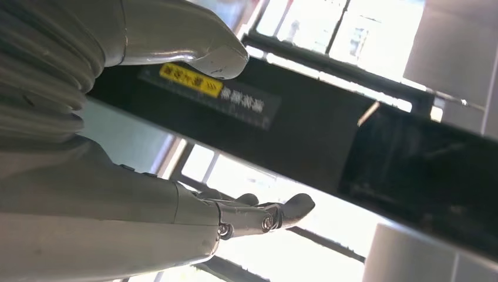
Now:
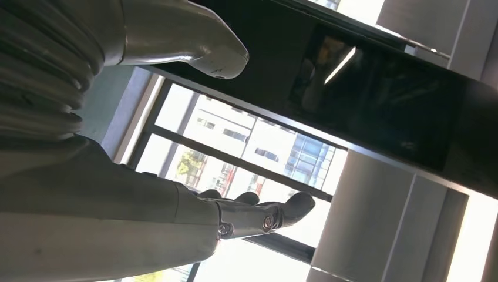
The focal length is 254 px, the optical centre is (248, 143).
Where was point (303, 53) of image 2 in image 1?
[355, 127]
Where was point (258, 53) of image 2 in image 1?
[307, 126]
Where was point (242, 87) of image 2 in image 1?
[291, 161]
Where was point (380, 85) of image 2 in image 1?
[443, 162]
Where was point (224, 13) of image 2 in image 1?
[272, 87]
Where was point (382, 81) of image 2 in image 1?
[446, 157]
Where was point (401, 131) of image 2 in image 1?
[476, 215]
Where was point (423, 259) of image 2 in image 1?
out of view
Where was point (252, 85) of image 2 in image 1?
[302, 159]
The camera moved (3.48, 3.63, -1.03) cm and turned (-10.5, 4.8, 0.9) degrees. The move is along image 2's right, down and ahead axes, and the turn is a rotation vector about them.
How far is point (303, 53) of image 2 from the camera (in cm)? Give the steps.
In image 1: (355, 127)
Lens distortion: small
Corrected for the turn = (355, 127) rotated by (10.5, -4.8, -0.9) degrees = (333, 79)
Disparity in x = 333 - 303 = 30 px
Pixels from centre = 333 - 248 = 85 px
Depth = (focal length × move right - pixels from centre × move ahead) / disparity = (254 × 3.48 - 85 × (-1.03)) / 30 = (883.92 - (-87.55)) / 30 = 971.47 / 30 = 32.4 cm
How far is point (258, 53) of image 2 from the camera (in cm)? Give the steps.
In image 1: (307, 126)
Lens distortion: small
Corrected for the turn = (307, 126) rotated by (10.5, -4.8, -0.9) degrees = (286, 78)
Disparity in x = 286 - 258 = 28 px
Pixels from centre = 286 - 248 = 38 px
Depth = (focal length × move right - pixels from centre × move ahead) / disparity = (254 × 3.48 - 38 × (-1.03)) / 28 = (883.92 - (-39.14)) / 28 = 923.06 / 28 = 33.0 cm
